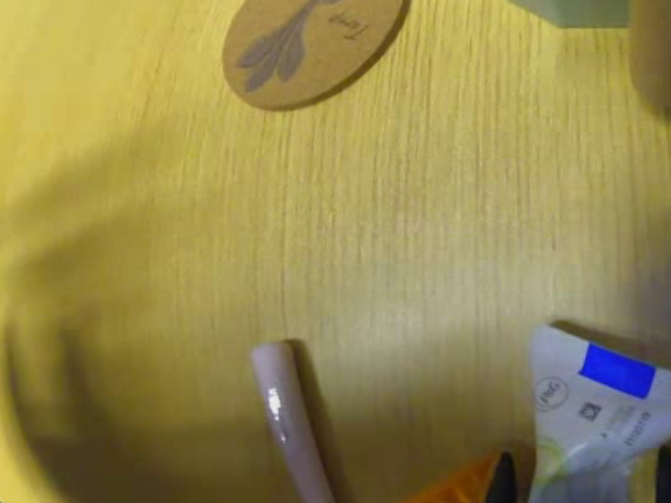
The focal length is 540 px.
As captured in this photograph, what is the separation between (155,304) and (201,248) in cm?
3.7

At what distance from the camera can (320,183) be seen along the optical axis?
0.586 ft

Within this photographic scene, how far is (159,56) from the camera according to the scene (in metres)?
0.24

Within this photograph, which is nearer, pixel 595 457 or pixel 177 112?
pixel 595 457

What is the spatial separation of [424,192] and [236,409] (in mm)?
112

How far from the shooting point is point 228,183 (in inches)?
7.82

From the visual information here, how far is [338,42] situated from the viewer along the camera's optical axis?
180 millimetres

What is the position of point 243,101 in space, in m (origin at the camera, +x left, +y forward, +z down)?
(0.040, 0.198, -0.063)

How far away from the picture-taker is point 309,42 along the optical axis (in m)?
0.19

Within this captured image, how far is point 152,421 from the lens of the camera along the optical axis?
213 mm

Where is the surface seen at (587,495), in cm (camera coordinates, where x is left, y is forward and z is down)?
(-5.7, 11.0, 7.1)

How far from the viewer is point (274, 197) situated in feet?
0.61

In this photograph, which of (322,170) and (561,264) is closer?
(561,264)

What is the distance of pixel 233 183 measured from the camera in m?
0.20

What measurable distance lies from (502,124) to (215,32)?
145 mm

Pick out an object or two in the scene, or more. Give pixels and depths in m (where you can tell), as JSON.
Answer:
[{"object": "round cork coaster", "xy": [315, 25], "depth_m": 0.187}, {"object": "pale pink toothbrush", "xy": [297, 439], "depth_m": 0.164}, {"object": "white toothpaste tube", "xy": [605, 398]}]

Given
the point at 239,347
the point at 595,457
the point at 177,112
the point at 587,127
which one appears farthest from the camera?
the point at 177,112

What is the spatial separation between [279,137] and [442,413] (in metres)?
0.12
